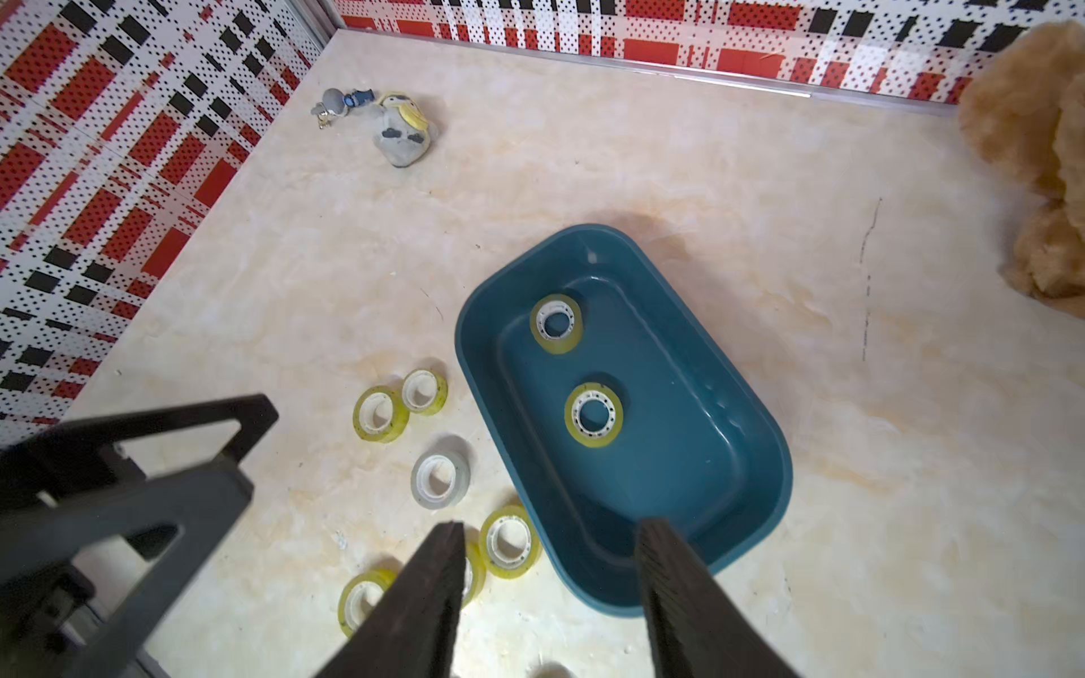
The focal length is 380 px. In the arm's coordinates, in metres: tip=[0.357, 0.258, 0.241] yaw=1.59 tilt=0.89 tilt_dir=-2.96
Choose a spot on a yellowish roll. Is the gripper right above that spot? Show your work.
Yellowish roll: pixel (506, 563)
Going straight down, the gripper lands at: (599, 525)
Error right in the picture ≈ -0.075 m
Error up in the picture ≈ -0.027 m
Picture right, in the arm's axes = (cos(yaw), sin(yaw)) = (cos(1.59), sin(1.59)) = (-0.019, 1.000)
Picture up, in the arm's axes = (-sin(yaw), cos(yaw)) = (-1.000, -0.019)
Move = error right × picture right + error up × picture up = -0.075 × (-0.019, 1.000) + (-0.027) × (-1.000, -0.019) = (0.028, -0.074) m
New position = tip + move = (0.357, 0.258) + (0.028, -0.074) = (0.385, 0.184) m
Distance to move = √(0.028² + (-0.074)²) = 0.079 m
Lined up (within 0.02 m)? 0.079 ≥ 0.02, so no
